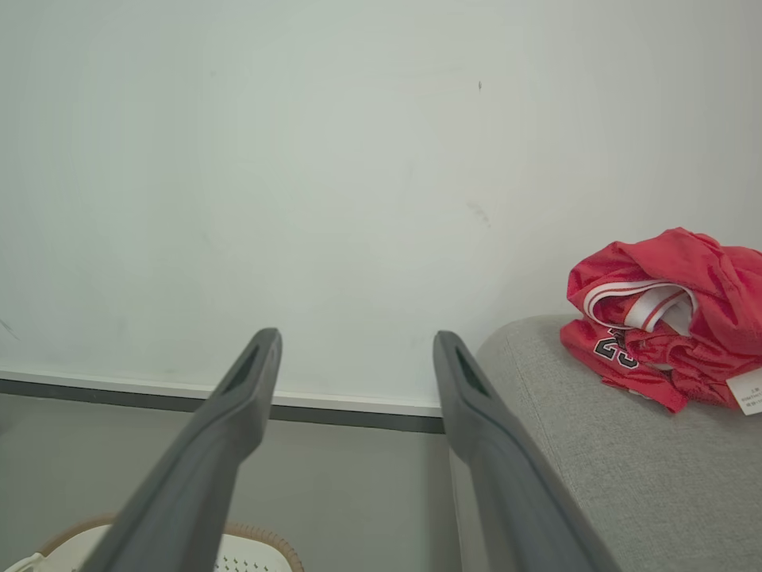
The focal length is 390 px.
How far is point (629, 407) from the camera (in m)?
0.313
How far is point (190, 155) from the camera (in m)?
0.570
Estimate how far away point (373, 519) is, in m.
0.600
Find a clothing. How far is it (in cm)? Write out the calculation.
Position in the image: (701, 318)
Edge pixels: (701, 234), (710, 403)
Apparent span = sqrt((710 - 701)^2 + (403 - 234)^2) = 169 px
Real span ≈ 13.5 cm
Depth = focal length * real span / apparent span = 390 * 13.5 / 169 = 31.2 cm
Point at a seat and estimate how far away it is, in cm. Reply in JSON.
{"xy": [648, 477], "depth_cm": 25.7}
